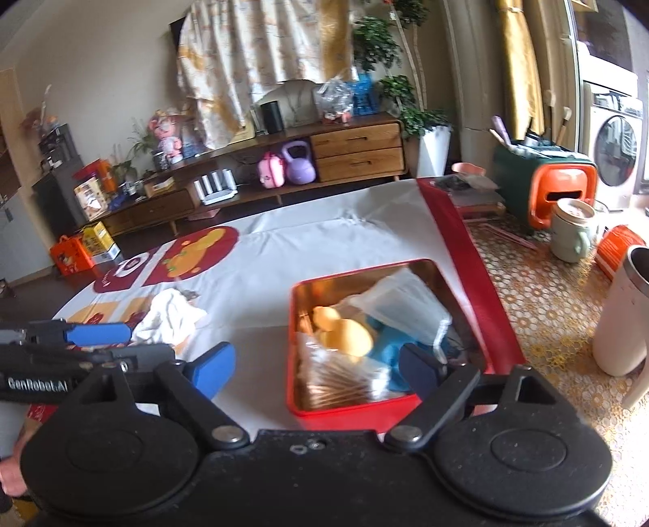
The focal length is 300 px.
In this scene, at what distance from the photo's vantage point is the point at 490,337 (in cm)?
29.7

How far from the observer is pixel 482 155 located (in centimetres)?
141.1

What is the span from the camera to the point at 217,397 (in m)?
0.313

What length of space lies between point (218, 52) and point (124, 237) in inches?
59.67

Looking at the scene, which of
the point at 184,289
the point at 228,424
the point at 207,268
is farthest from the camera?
the point at 207,268

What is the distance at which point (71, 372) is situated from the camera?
0.098 m

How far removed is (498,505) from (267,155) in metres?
1.795

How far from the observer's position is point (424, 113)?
140.3 centimetres

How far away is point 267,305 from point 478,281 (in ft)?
0.971

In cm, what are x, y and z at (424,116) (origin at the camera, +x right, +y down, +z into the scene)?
(57.0, -85.7, 139.4)

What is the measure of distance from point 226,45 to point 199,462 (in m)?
1.964

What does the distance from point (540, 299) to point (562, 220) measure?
0.128 metres

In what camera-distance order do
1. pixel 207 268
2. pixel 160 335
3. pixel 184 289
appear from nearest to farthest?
pixel 160 335, pixel 184 289, pixel 207 268

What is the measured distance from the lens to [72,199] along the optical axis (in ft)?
5.695

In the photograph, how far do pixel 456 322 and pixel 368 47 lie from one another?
5.161 feet

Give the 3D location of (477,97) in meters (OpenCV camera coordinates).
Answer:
(0.834, -0.935, 1.224)

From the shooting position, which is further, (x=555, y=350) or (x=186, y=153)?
(x=186, y=153)

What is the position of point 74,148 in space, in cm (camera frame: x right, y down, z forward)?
(-204.2, -106.1, 173.2)

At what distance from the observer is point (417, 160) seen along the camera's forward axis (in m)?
1.541

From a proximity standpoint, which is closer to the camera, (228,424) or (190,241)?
(228,424)

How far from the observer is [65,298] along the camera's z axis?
162.4 cm

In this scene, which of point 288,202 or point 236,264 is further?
point 288,202

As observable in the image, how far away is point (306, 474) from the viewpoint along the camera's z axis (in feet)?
0.162
